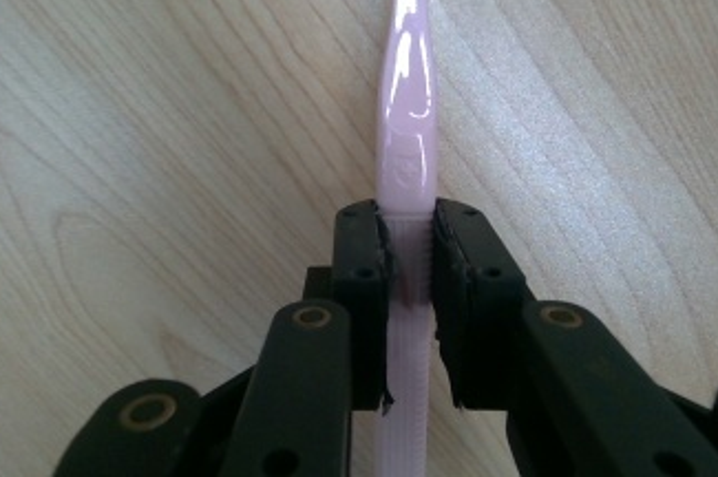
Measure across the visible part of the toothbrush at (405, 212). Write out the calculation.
Real size: about 1.0 cm
Opposite edges: (381, 212), (431, 212)
Apparent size = 431 - 381 = 50 px
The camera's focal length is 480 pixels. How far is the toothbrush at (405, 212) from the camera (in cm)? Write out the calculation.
Distance from the camera = focal length * real size / apparent size = 480 * 1.0 / 50 = 9.6 cm
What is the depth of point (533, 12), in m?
0.115
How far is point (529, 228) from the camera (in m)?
0.124
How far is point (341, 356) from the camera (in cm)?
6.3
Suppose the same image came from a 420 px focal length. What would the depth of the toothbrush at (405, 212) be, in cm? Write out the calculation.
Distance from the camera = focal length * real size / apparent size = 420 * 1.0 / 50 = 8.4 cm
